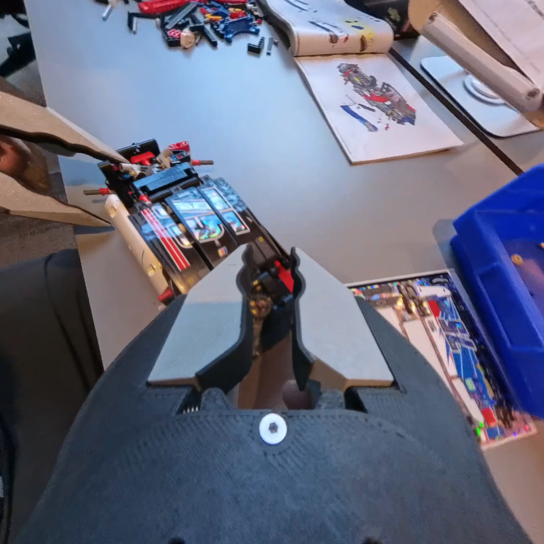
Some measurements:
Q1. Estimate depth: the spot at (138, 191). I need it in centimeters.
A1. 19.0 cm

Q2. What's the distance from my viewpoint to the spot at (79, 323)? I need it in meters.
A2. 0.290 m

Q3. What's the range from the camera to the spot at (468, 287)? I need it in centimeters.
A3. 25.6 cm

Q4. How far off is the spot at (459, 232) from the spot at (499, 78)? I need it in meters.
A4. 0.256 m

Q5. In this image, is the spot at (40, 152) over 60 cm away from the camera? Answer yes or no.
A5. yes

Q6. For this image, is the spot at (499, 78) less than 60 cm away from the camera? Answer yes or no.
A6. yes

